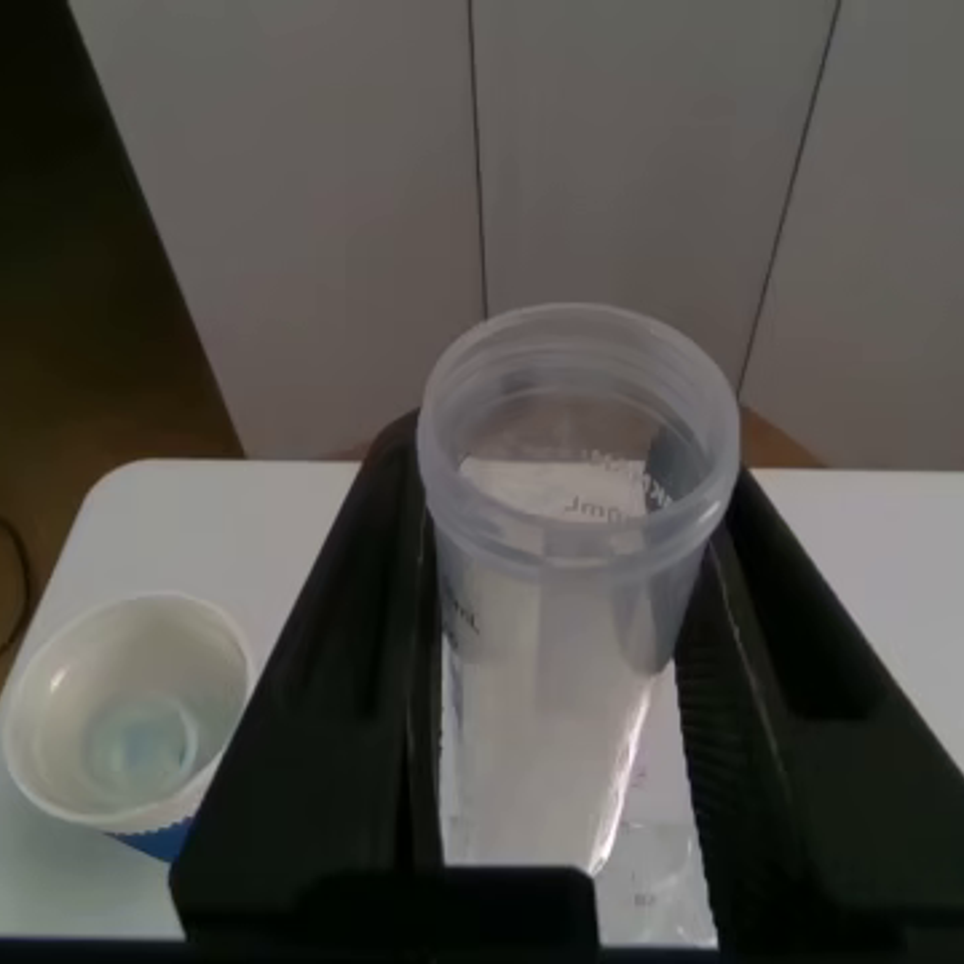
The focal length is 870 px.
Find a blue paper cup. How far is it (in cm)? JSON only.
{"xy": [132, 692], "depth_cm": 27.2}
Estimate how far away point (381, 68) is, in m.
0.95
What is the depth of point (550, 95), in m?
1.00
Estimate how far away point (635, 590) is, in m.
0.09
